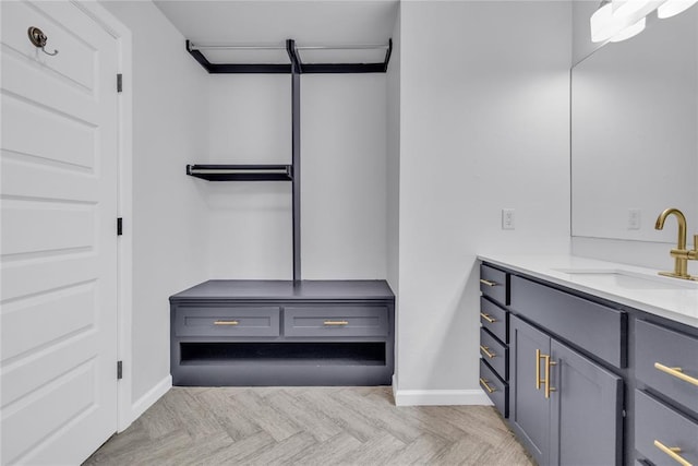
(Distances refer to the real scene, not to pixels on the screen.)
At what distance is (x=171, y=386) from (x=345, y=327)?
3.91ft

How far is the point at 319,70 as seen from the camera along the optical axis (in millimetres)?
2830

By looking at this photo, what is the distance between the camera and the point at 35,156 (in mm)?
1337

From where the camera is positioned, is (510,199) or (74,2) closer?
(74,2)

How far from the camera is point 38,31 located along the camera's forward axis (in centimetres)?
135

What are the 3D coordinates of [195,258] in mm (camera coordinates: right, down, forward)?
(-1153, 189, 2666)

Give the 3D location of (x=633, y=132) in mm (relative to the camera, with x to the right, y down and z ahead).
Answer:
(1358, -479, 1693)

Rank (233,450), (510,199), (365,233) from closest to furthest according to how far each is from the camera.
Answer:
(233,450) < (510,199) < (365,233)

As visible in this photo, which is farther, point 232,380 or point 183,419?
point 232,380

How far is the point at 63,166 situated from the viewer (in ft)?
4.82

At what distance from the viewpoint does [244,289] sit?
2.50m

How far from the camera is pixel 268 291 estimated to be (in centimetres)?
244

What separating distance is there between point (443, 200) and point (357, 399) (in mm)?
1302

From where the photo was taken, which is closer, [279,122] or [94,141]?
[94,141]

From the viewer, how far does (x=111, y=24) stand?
67.8 inches

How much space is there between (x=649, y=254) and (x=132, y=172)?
256 cm

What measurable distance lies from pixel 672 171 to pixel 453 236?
0.99 metres

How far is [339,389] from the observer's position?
2.27 metres

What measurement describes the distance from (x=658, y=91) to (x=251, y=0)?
2144 millimetres

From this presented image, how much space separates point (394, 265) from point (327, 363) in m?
0.77

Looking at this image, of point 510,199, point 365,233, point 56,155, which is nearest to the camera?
point 56,155

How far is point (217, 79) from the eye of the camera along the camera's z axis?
2.88 meters

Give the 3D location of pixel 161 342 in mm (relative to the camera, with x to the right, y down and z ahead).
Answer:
(-1165, 679, 2207)
